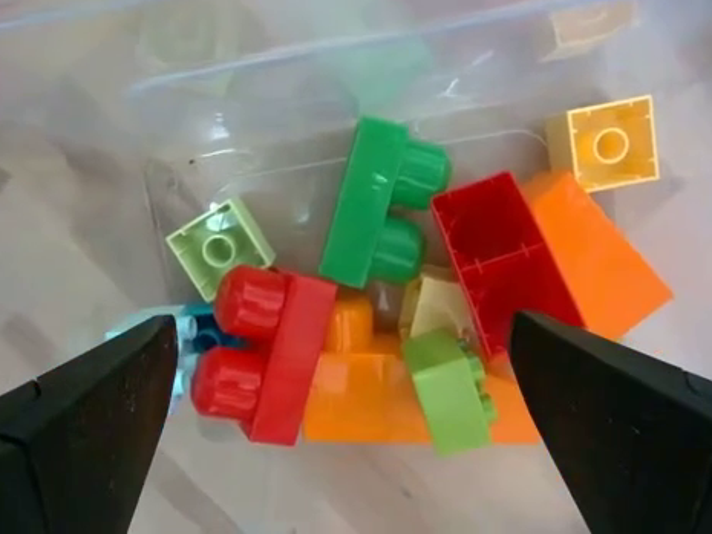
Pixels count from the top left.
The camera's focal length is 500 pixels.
Relative to the gripper, the red block at pixel x=251, y=383 is on the left.
Relative to the gripper, the long green block at pixel x=397, y=172 is on the right.
Relative to the gripper, the lime green block at pixel x=216, y=244 is on the left.
Moving straight along its axis, the tool tip reaches the level of the long green block at pixel x=397, y=172 after 9.0 centimetres.
